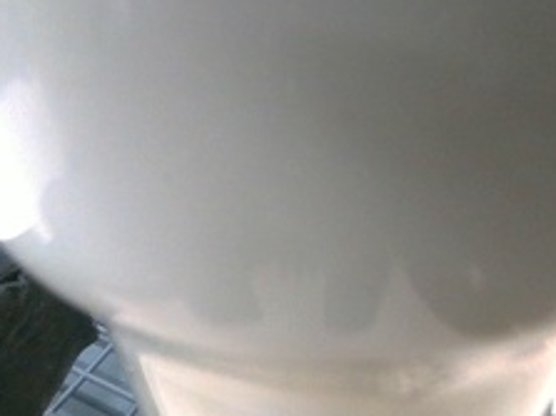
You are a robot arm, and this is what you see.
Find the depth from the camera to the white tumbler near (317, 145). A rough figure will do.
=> 2 in
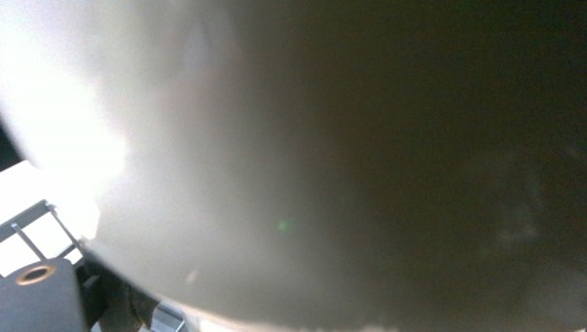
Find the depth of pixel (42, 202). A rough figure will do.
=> 7 in
